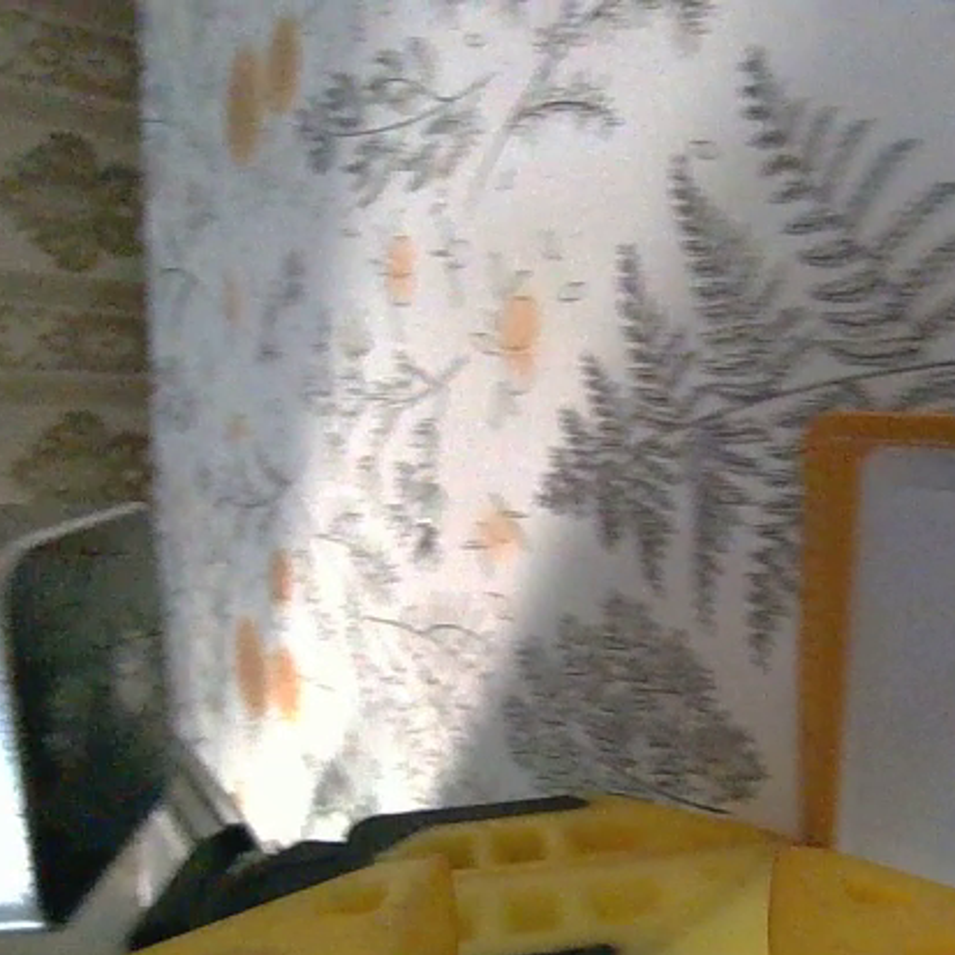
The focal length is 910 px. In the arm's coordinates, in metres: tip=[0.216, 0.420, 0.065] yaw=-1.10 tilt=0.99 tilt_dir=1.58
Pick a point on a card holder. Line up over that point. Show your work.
Card holder: pixel (822, 627)
Spot straight below the gripper: (903, 798)
Offset right in the image ~ -0.014 m
Offset up in the image ~ 0.022 m
Image right, in the arm's axes = (cos(yaw), sin(yaw)) = (cos(-1.10), sin(-1.10)) = (0.454, -0.891)
Image up, in the arm's axes = (-sin(yaw), cos(yaw)) = (0.891, 0.454)
Move = offset right * image right + offset up * image up = -0.014 * (0.454, -0.891) + 0.022 * (0.891, 0.454) = (0.013, 0.022) m
New position = tip + move = (0.216, 0.420) + (0.013, 0.022) = (0.229, 0.442) m
Distance to move = sqrt(0.013**2 + 0.022**2) = 0.026 m
Lined up to begin with (within 0.02 m)? 0.026 >= 0.02, so no
